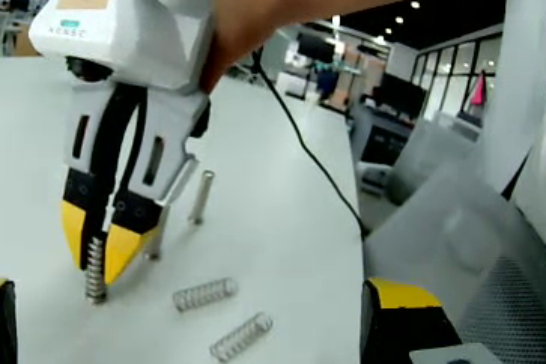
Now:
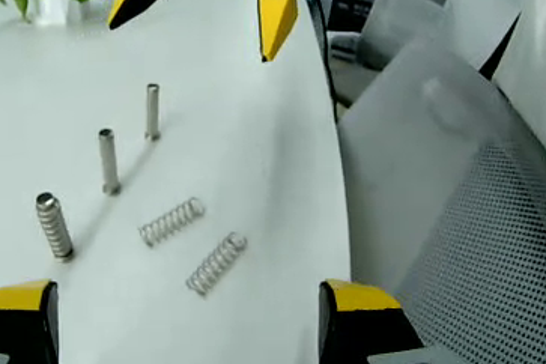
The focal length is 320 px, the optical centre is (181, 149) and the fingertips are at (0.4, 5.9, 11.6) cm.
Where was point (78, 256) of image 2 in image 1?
[110, 302]
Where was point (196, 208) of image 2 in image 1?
[229, 287]
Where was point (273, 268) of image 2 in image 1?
[291, 351]
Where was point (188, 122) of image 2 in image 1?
[232, 215]
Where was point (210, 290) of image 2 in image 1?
[230, 360]
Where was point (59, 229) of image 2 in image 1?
[101, 271]
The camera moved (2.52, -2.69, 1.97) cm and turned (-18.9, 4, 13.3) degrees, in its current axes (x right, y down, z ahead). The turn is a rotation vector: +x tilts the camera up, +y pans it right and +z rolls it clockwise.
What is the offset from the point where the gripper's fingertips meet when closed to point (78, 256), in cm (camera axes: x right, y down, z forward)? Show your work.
Match in image 1: (110, 302)
Lens distortion: too large to triangulate
Estimated depth ~ 20.9 cm
Right of the camera ~ -7.3 cm
Down from the camera ~ 7.6 cm
Offset = (right, down, depth) - fingertips = (-7.3, 7.6, 20.9) - (0.4, 5.9, 11.6) = (-7.7, 1.7, 9.3) cm
Between the fingers? no
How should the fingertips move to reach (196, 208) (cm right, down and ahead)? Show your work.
Match in image 1: (229, 287)
Lens distortion: too large to triangulate
Estimated depth ~ 24.5 cm
Right of the camera = (x - centre x) * depth / focal length = (196 - 181) * 24.5 / 320 = 1.1 cm
Down from the camera = (y - centre y) * depth / focal length = (208 - 149) * 24.5 / 320 = 4.5 cm
Offset = (right, down, depth) - fingertips = (1.1, 4.5, 24.5) - (0.4, 5.9, 11.6) = (0.7, -1.4, 12.9) cm
Between the fingers? no
